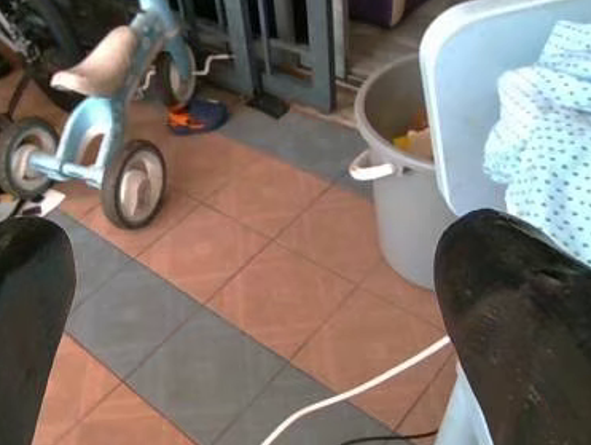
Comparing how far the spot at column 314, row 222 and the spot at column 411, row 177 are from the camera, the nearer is the spot at column 411, row 177.
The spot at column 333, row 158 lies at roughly 1.308 metres from the camera.
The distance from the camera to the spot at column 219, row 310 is 1.071 metres.
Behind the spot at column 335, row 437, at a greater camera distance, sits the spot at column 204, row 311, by 0.148 metres.
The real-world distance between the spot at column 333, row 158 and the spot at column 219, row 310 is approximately 0.416 metres.
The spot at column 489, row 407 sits 0.092 metres from the camera.
